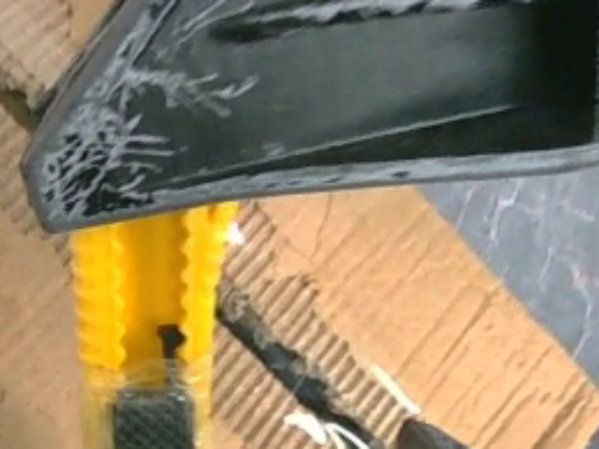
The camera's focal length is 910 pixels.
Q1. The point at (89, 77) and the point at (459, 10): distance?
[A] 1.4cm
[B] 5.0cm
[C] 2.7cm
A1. [B]

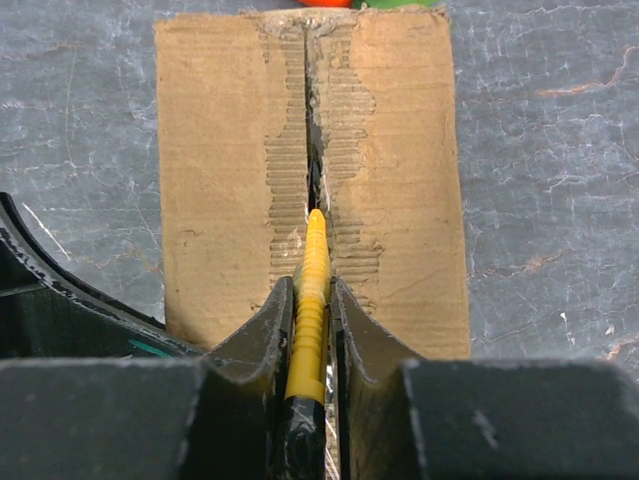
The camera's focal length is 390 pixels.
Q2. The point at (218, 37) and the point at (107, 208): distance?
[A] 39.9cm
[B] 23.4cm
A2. [B]

